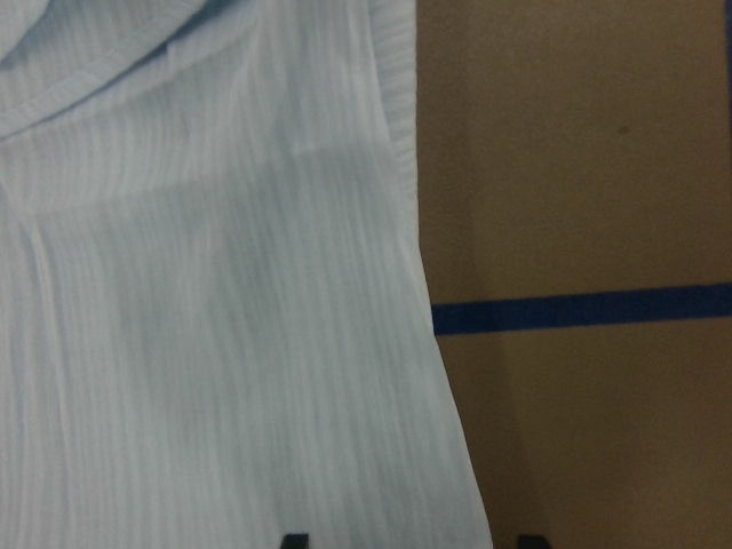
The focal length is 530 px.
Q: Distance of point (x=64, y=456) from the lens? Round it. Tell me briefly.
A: The depth at point (x=64, y=456) is 7 inches.
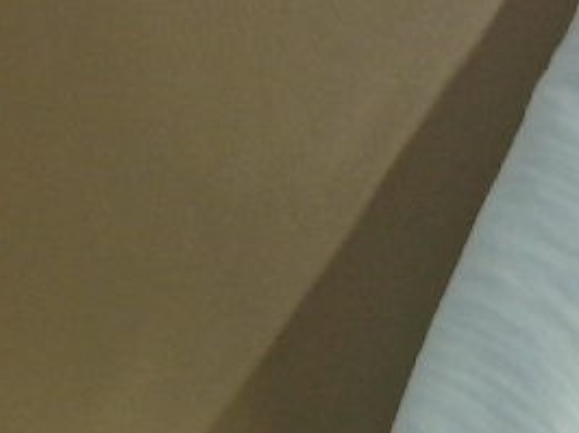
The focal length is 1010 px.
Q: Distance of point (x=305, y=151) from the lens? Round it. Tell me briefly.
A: The depth at point (x=305, y=151) is 8 inches.
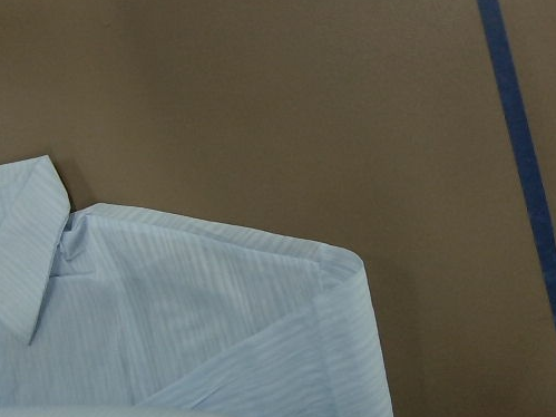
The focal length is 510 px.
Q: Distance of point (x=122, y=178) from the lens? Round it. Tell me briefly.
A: The depth at point (x=122, y=178) is 13 inches.
